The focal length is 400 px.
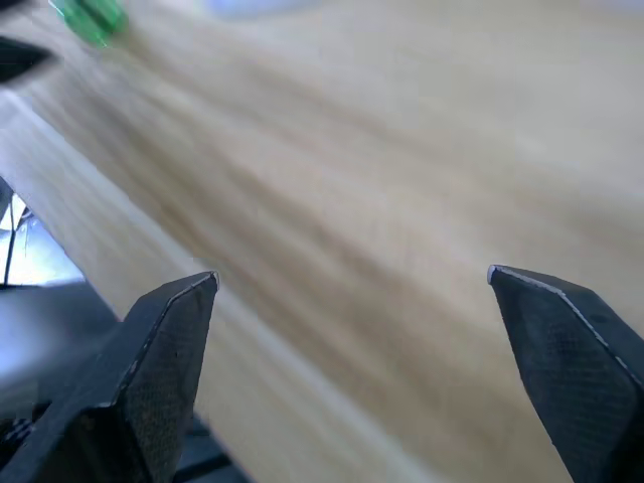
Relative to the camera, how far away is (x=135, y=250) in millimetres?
229

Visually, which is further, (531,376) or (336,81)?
(336,81)

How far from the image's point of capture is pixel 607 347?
0.205ft

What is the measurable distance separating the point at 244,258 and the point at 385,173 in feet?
0.275

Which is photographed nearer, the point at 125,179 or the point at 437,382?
the point at 437,382

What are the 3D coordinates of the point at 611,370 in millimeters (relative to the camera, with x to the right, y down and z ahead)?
(46, 21, 61)

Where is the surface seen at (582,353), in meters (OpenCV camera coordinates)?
(0.046, 0.020, 0.068)

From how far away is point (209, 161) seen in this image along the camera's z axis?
0.787ft

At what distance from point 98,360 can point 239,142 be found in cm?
19.3

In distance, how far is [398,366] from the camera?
0.155 metres

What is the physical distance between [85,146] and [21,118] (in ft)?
0.346

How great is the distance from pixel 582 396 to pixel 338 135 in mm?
177

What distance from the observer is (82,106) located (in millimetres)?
316

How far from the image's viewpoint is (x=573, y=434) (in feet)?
0.233

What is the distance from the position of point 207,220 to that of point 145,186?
60 mm

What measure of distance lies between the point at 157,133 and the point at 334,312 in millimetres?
182

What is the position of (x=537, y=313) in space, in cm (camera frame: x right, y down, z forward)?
(4.6, 1.6, 8.2)

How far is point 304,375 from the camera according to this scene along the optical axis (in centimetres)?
16.6

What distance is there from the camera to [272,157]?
226 mm

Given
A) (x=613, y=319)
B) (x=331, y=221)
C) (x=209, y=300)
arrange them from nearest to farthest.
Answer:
(x=613, y=319), (x=209, y=300), (x=331, y=221)

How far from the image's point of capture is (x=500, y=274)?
0.099 m

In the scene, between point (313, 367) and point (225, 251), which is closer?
point (313, 367)

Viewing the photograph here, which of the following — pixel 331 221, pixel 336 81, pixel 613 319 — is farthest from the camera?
pixel 336 81
